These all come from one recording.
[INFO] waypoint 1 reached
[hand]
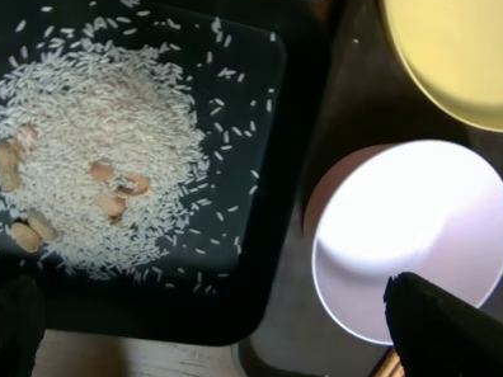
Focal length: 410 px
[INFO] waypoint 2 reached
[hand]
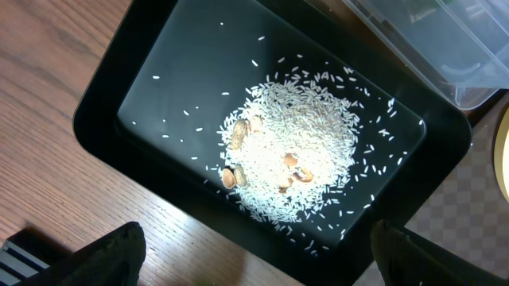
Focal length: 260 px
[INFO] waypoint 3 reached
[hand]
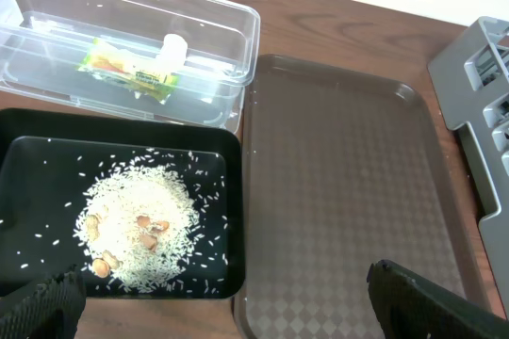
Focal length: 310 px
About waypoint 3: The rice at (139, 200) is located 25.8 centimetres from the end effector's fingertips.
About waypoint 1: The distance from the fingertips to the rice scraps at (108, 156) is 15.0 centimetres.
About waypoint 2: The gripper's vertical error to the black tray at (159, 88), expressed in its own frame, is 1.5 centimetres up.
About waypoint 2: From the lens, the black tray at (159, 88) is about 23.4 centimetres away.
